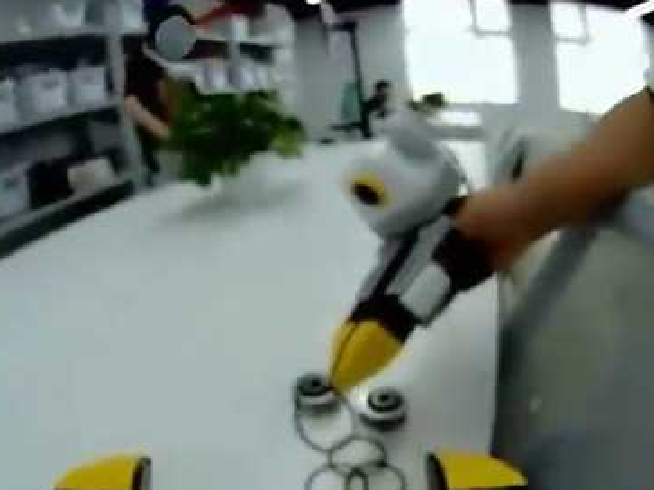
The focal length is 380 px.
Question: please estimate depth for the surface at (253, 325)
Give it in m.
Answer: Roughly 0.442 metres.

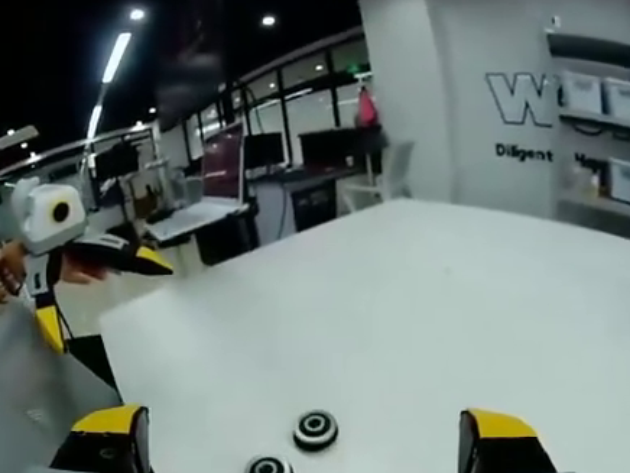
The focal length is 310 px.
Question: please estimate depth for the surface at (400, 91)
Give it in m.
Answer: Roughly 2.329 metres.

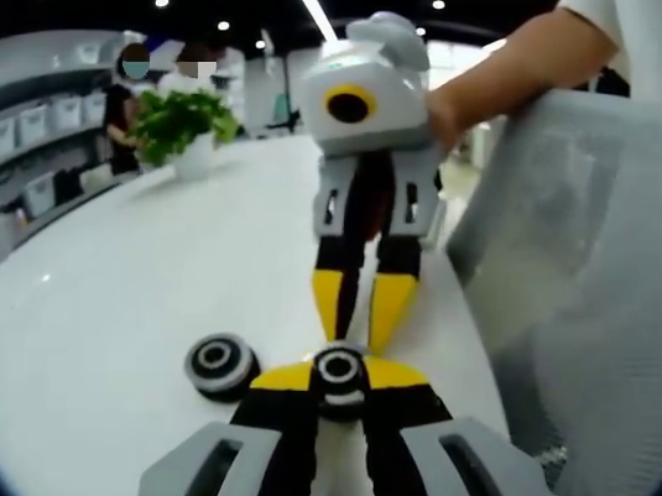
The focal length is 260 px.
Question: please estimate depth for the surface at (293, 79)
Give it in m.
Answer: Roughly 4.322 metres.

